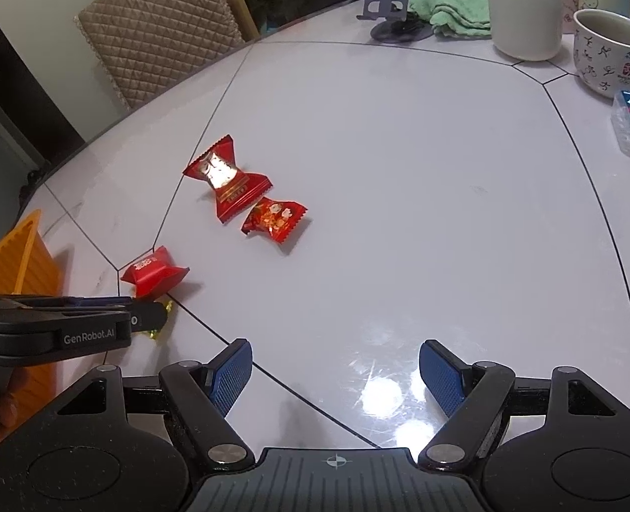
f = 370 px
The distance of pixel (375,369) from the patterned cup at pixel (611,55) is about 0.317 m.
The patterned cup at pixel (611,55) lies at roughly 0.204 m from the camera.
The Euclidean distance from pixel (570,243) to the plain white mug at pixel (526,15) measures 0.233 m.
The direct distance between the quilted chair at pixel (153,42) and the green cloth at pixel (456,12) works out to 0.927 m.
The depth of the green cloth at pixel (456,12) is 0.343 m.
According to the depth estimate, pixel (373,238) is 0.249 m from the camera.
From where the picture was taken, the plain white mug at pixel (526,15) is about 0.257 m away.
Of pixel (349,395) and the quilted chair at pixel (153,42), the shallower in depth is pixel (349,395).
